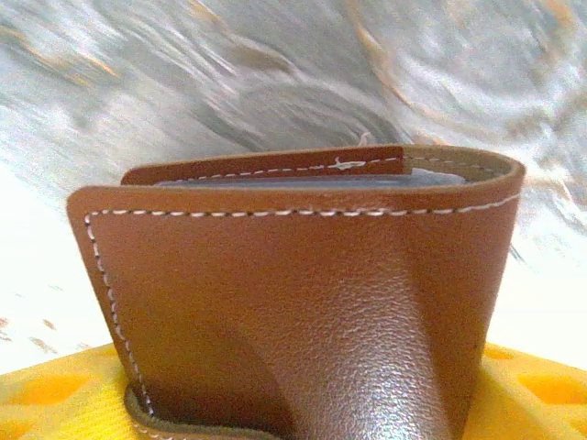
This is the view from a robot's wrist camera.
From the lens, the point at [72, 333] is about 10.8 centimeters away.
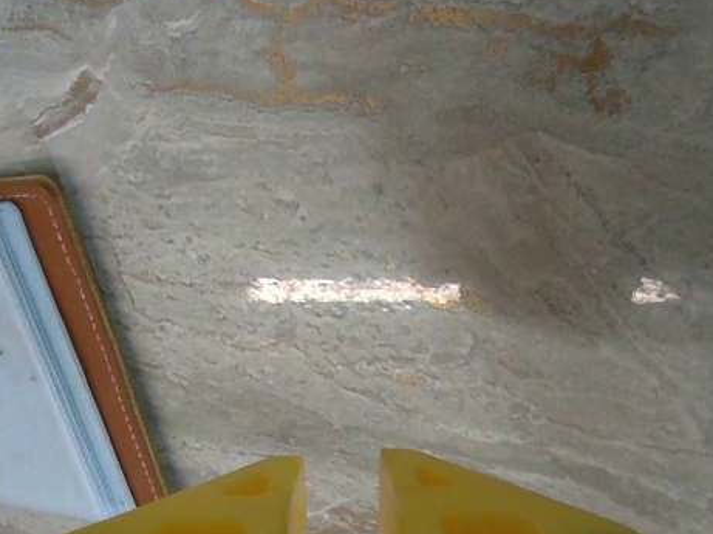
From the lens, the point at [696, 243] is about 9.7 centimeters away.
